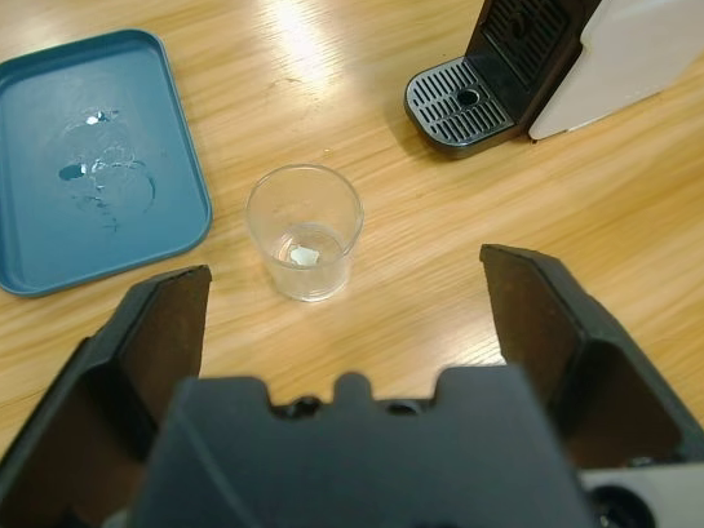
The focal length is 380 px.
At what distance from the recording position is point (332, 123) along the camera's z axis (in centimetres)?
36.2

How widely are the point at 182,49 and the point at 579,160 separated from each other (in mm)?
388

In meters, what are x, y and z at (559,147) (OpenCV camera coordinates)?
(0.192, -0.107, 0.369)

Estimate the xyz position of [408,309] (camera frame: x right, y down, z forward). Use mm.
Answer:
(45, 36, 303)

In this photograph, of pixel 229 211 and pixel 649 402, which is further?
pixel 229 211

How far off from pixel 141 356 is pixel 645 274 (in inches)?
15.04

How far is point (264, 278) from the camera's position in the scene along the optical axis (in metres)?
0.305

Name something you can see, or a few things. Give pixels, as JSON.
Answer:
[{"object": "glass cup", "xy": [304, 230]}]

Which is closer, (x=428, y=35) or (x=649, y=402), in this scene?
(x=649, y=402)

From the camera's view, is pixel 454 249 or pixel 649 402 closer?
pixel 649 402

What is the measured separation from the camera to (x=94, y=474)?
0.067 metres

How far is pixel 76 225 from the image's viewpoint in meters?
0.308

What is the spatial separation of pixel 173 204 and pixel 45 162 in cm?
12.0

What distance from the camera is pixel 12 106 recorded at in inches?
13.53

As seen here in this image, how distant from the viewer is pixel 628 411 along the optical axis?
70 mm

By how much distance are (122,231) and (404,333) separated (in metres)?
0.242

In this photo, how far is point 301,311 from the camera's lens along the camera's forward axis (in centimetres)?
29.7

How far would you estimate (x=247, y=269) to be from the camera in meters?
0.307
